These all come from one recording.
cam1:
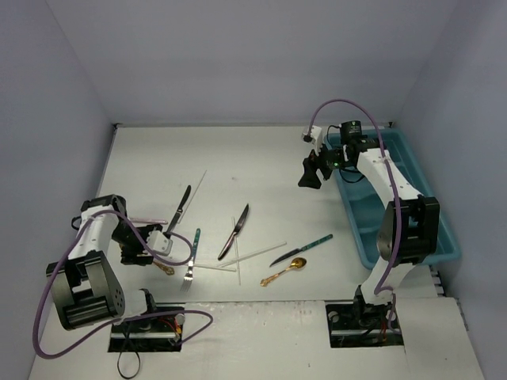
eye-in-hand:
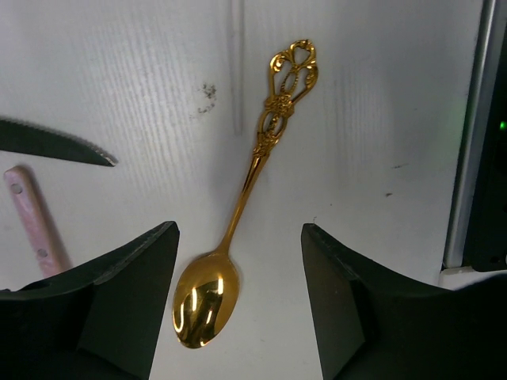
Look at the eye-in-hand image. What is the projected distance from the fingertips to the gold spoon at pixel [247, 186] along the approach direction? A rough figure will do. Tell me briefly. Roughly 40mm ahead of the tips.
